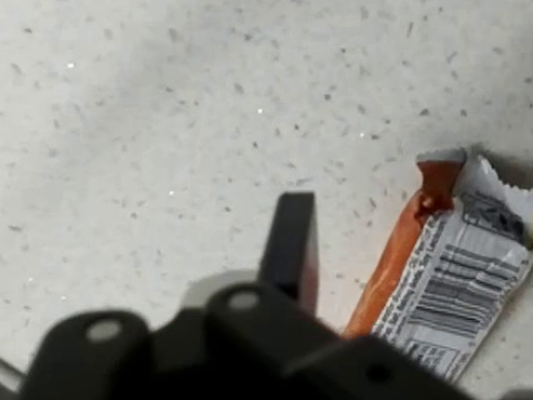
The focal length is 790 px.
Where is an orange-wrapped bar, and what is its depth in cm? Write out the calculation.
Position in the image: (452, 281)
Endpoints: (392, 233), (519, 289)
Size in pixels = sqrt((519 - 392)^2 + (289 - 233)^2) = 139 px
Real size ≈ 4.4 cm
Distance from the camera = focal length * real size / size in pixels = 790 * 4.4 / 139 = 25.0 cm
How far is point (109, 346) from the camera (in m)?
0.105
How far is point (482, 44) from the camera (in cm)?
22.3
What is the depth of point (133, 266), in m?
0.273
